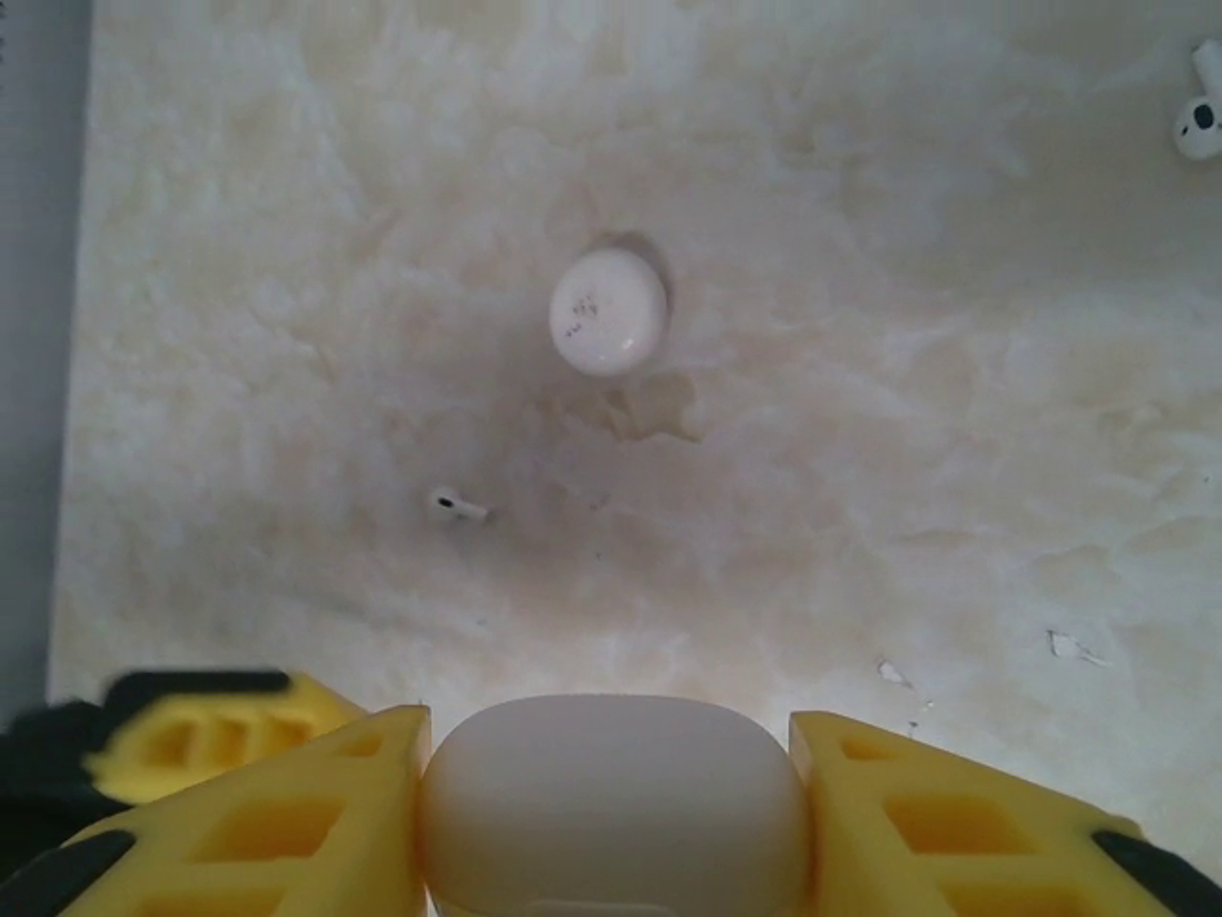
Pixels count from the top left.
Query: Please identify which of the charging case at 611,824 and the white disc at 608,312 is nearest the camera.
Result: The charging case
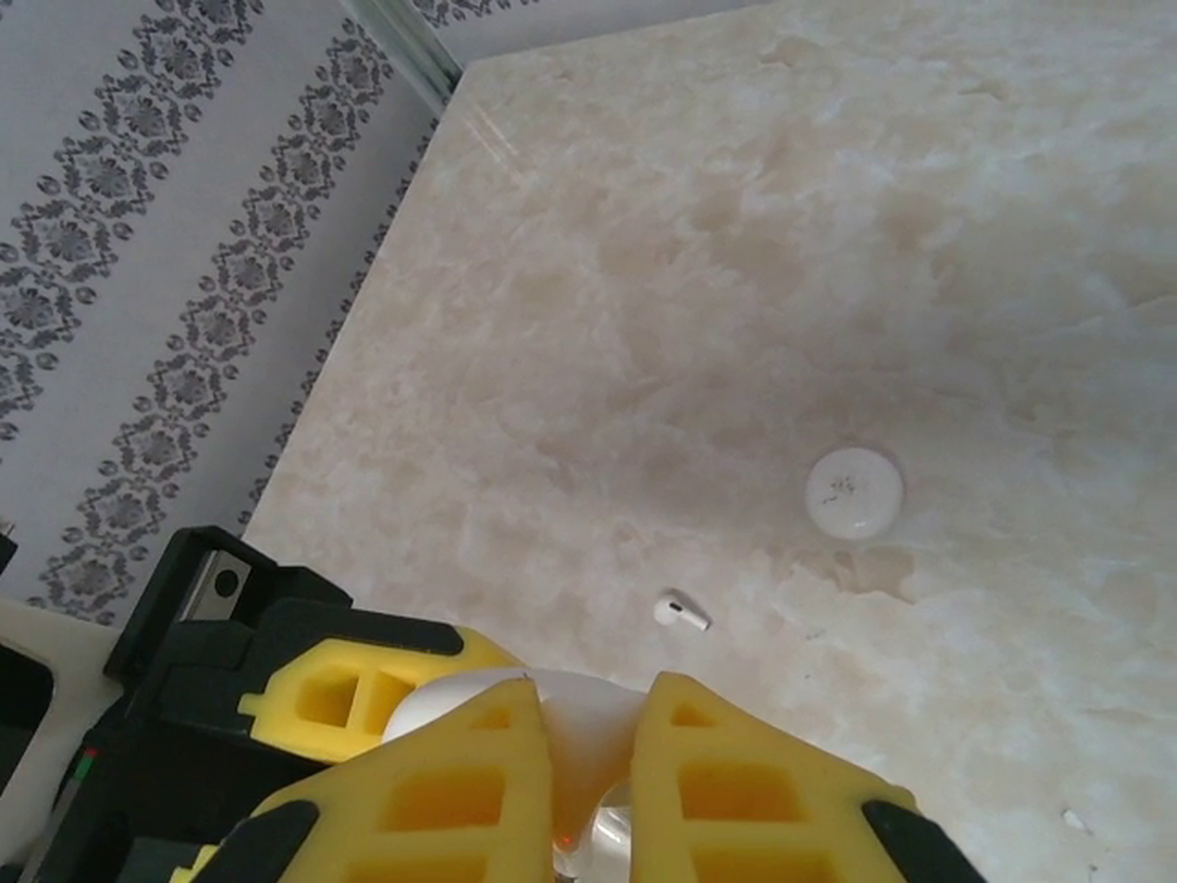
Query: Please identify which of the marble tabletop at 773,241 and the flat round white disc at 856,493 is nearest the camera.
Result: The flat round white disc
